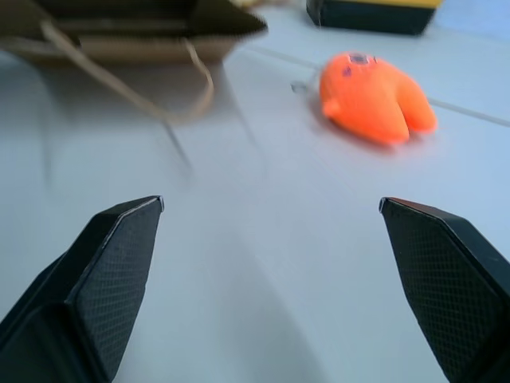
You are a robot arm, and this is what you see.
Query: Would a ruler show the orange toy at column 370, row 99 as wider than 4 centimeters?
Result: Yes.
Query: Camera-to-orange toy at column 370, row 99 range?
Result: 24.1 centimeters.
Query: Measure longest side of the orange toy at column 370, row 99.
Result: 10.4 centimeters.
